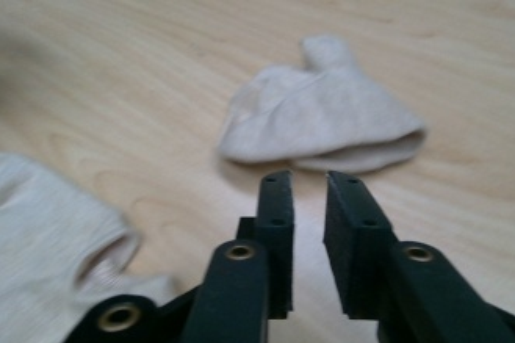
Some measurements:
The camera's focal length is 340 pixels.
Estimate the bunched sock at (320, 110)'s real width, not how big it looks in the image. Roughly is fine.
=> Looks like 4 in.
how far away is the bunched sock at (320, 110) from the camera in this shot
Roughly is fine.
=> 7 in, roughly.
Estimate the real-world distance between the bunched sock at (320, 110) and the flat sock at (19, 249). Roughly is fine.
=> Approximately 6 in.
